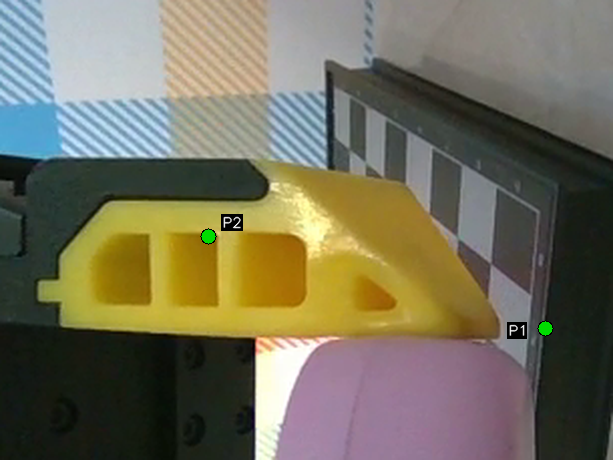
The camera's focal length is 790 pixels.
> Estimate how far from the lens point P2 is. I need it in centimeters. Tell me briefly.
It's roughly 12.0 cm from the lens.
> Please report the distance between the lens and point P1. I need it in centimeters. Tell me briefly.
34.0 cm from the camera.
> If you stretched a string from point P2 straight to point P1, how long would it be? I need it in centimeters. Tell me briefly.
25.5 cm or so.
